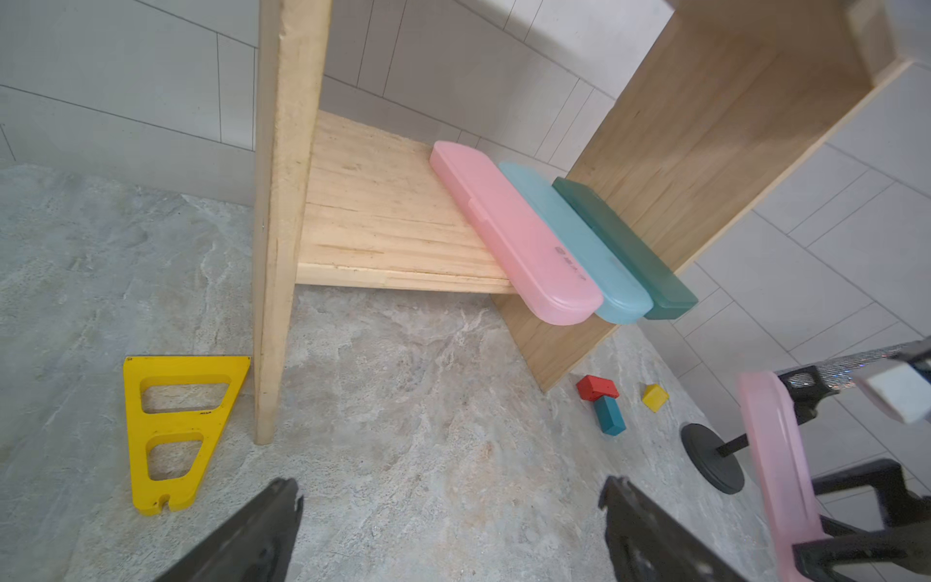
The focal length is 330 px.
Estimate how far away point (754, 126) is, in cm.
29.7
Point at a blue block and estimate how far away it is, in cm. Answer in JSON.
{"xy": [606, 405], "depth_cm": 50.9}
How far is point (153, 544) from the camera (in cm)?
23.4
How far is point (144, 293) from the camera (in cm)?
34.2
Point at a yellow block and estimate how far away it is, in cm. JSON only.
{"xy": [156, 429], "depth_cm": 26.5}
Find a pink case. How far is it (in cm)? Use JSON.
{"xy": [560, 294], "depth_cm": 23.7}
